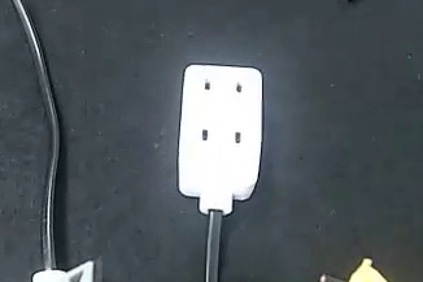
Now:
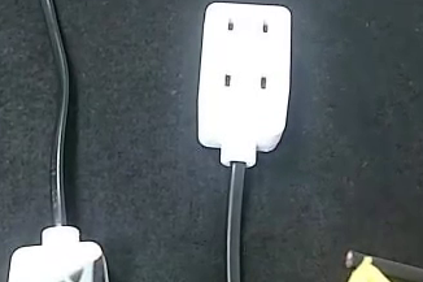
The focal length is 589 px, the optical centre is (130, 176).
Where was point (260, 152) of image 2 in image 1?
[236, 201]
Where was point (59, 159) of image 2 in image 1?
[49, 207]
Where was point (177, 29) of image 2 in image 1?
[158, 87]
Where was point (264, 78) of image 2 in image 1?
[238, 133]
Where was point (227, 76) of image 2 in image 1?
[204, 130]
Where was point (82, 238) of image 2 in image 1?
hidden
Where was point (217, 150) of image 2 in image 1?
[196, 199]
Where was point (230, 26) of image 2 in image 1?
[207, 86]
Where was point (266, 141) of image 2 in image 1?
[241, 190]
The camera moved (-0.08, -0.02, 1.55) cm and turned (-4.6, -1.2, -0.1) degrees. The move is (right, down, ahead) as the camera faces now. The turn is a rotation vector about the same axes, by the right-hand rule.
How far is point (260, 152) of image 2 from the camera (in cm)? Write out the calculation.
Same point in image 1: (236, 201)
Lens distortion: small
With the camera's turn undone = (236, 201) rotated by (4.6, 1.2, 0.1) degrees = (249, 154)
Shift in x = 249 - 260 = -11 px
Pixels from centre = 249 - 130 = 119 px
Depth = (focal length × move right - pixels from centre × move ahead) / shift = (589 × (-0.08) - 119 × 1.55) / (-11) = (-47.12 - 184.45) / (-11) = -231.57 / (-11) = 21.1 cm
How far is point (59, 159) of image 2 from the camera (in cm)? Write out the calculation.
Same point in image 1: (49, 207)
Lens distortion: small
With the camera's turn undone = (49, 207) rotated by (4.6, 1.2, 0.1) degrees = (62, 160)
Shift in x = 62 - 59 = 3 px, too small to triangulate
Depth ≈ 20.0 cm
